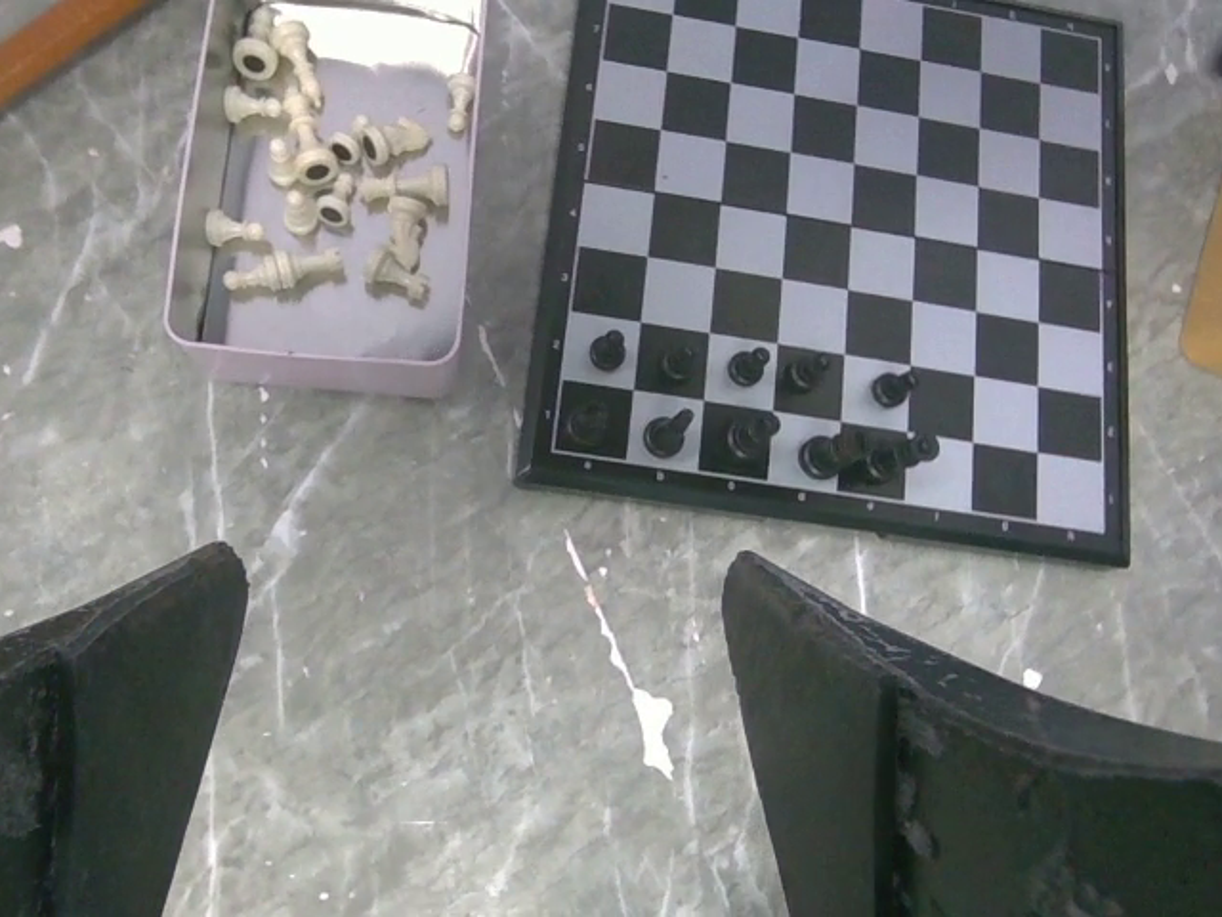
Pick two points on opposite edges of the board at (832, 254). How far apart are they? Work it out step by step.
Physical span: about 27.9 cm
Opposite edges: (550, 217), (1124, 294)
Span in pixels = sqrt((1124 - 550)^2 + (294 - 217)^2) = 579 px
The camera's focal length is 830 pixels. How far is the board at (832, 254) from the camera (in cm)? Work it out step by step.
Depth = focal length * physical span / span in pixels = 830 * 27.9 / 579 = 40.0 cm
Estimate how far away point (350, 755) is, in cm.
34.1
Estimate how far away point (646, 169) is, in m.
0.382
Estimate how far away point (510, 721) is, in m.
0.349
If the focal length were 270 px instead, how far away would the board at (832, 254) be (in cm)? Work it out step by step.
Depth = focal length * physical span / span in pixels = 270 * 27.9 / 579 = 13.0 cm
